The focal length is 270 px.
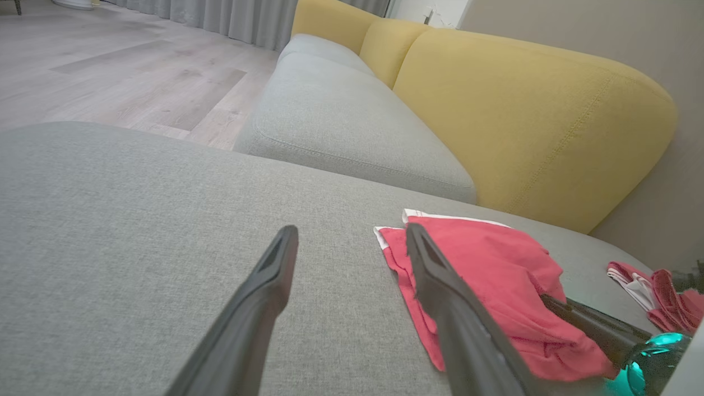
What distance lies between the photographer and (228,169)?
0.315 meters

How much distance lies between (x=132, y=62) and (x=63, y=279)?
1925mm

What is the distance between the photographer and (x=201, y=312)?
164mm

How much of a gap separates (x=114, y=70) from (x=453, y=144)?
5.475ft

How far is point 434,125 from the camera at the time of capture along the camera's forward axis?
0.991m

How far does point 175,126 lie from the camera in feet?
3.576

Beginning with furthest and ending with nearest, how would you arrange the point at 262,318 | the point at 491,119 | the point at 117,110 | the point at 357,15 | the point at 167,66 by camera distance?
the point at 357,15 > the point at 167,66 > the point at 117,110 > the point at 491,119 > the point at 262,318

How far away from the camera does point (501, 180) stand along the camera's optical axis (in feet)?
2.144

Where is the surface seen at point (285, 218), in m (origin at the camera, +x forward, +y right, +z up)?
(0.262, -0.064, -0.019)

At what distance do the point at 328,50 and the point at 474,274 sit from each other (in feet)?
6.137

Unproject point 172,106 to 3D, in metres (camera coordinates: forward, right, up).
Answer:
(1.225, -0.810, 0.415)

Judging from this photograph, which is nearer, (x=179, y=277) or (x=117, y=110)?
(x=179, y=277)

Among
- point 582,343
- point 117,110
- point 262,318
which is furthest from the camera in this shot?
point 117,110

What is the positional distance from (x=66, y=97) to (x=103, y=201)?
1.267m

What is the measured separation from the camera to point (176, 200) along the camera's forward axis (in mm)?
240

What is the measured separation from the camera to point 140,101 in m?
1.174

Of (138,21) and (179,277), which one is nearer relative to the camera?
(179,277)

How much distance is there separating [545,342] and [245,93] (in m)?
1.854

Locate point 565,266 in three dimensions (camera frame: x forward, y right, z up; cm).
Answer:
(35.7, 28.5, -9.1)

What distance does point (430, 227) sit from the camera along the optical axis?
0.276 m

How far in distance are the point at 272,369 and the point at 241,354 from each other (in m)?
0.114

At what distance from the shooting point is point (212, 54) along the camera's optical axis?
7.328ft

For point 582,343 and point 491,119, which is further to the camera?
point 491,119
